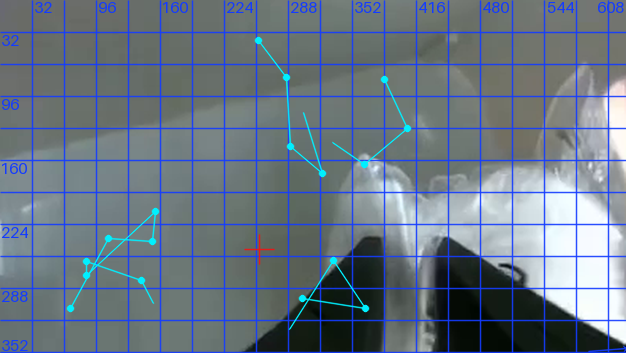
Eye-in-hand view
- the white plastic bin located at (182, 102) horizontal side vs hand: left
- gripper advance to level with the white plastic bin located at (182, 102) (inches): 2.0
